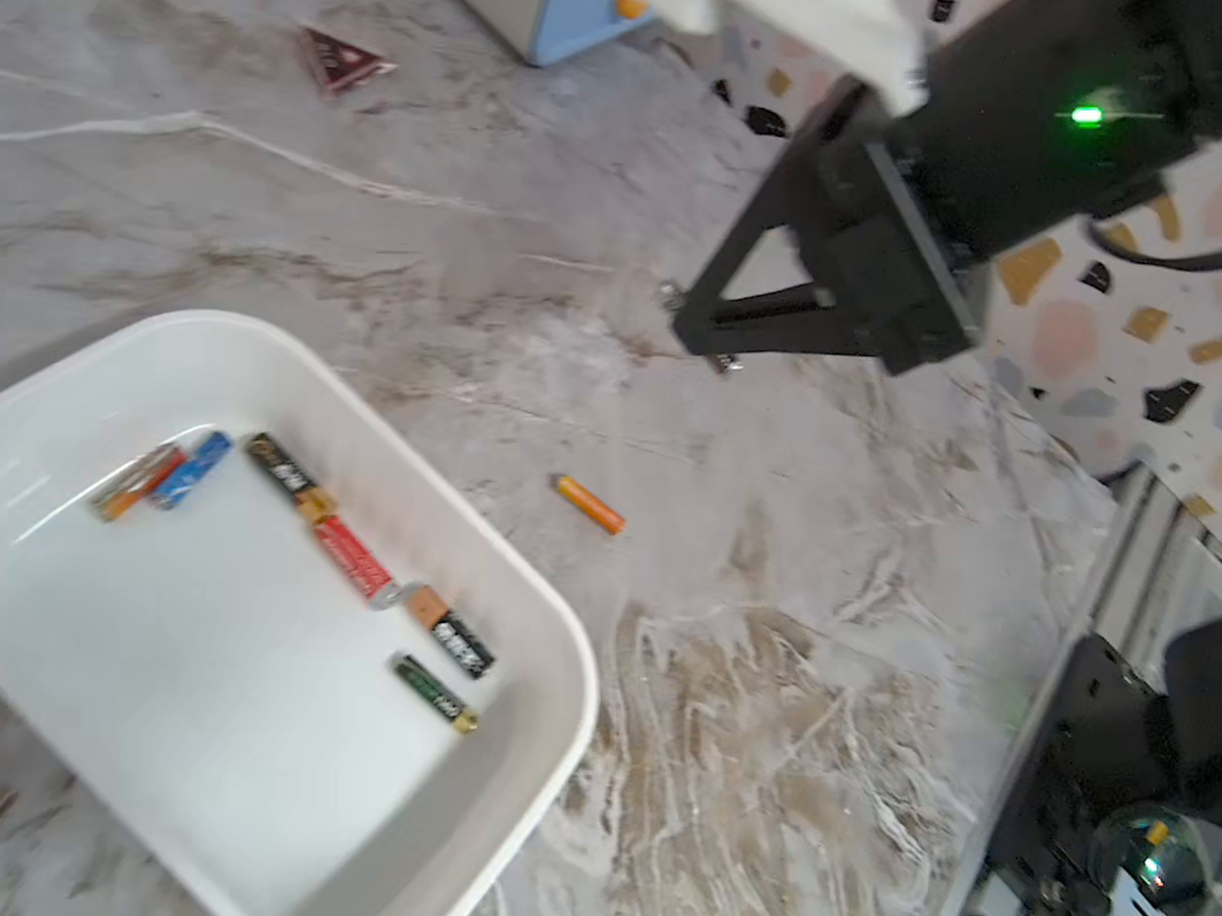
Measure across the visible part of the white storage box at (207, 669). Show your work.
True size ≈ 16.7 cm
Edge pixels: (87, 786), (424, 460)
Size in the image = √((424 − 87)² + (786 − 460)²) = 469 px
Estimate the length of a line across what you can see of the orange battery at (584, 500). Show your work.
True size ≈ 4.9 cm
Edge pixels: (553, 475), (623, 531)
Size in the image = √((623 − 553)² + (531 − 475)²) = 90 px
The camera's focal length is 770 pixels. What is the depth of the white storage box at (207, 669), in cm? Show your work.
Distance from the camera = focal length × true size / size in the image = 770 × 16.7 / 469 = 27.4 cm
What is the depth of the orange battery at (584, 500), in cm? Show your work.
Distance from the camera = focal length × true size / size in the image = 770 × 4.9 / 90 = 41.9 cm
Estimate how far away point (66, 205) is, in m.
0.399
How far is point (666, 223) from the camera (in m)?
0.572
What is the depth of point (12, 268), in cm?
37.4
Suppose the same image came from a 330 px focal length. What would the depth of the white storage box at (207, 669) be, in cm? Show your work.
Distance from the camera = focal length × true size / size in the image = 330 × 16.7 / 469 = 11.8 cm
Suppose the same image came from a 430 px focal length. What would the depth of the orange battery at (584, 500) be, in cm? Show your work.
Distance from the camera = focal length × true size / size in the image = 430 × 4.9 / 90 = 23.4 cm
